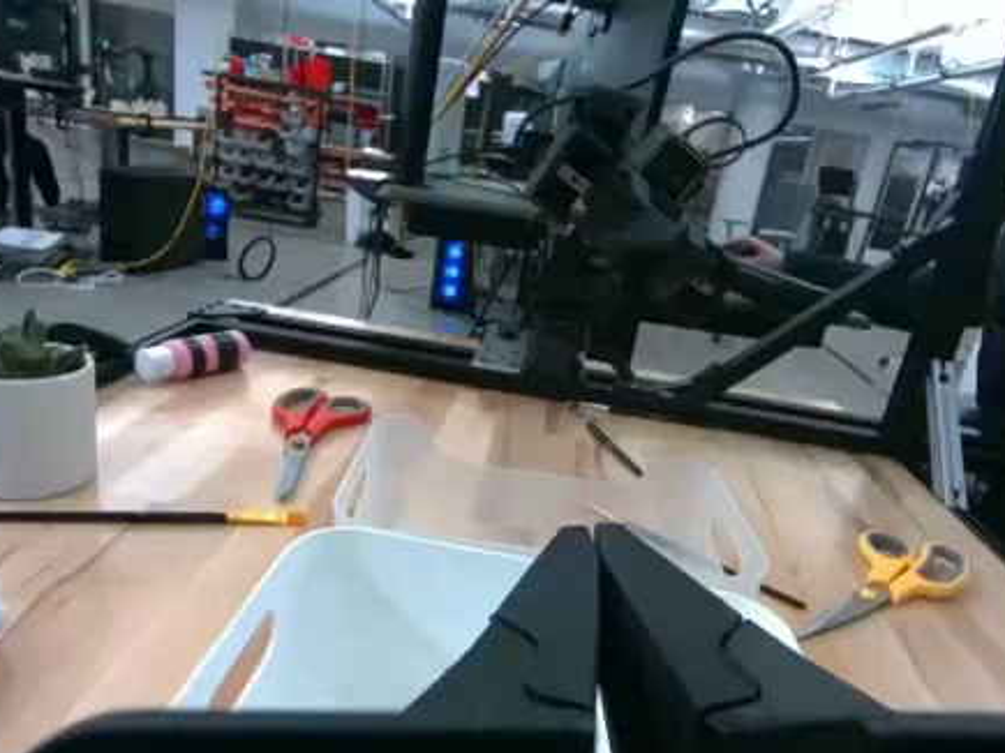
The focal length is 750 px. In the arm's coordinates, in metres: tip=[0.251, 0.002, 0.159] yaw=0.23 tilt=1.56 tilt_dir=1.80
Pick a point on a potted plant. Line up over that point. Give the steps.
Potted plant: at (19, 379)
Where the gripper would land: below the image
Offset right in the image ≈ -0.277 m
Offset up in the image ≈ 0.294 m
Image right, in the arm's axes = (cos(yaw), sin(yaw)) = (cos(0.23), sin(0.23)) = (0.974, 0.228)
Image up, in the arm's axes = (-sin(yaw), cos(yaw)) = (-0.228, 0.974)
Move = offset right * image right + offset up * image up = -0.277 * (0.974, 0.228) + 0.294 * (-0.228, 0.974) = (-0.337, 0.223) m
Goal = tip + move = (0.251, 0.002) + (-0.337, 0.223) = (-0.086, 0.225) m
Length of the move = sqrt((-0.337)^2 + 0.223^2) = 0.404 m
Lined up before moving (within 0.02 m)? 0.404 >= 0.02, so no
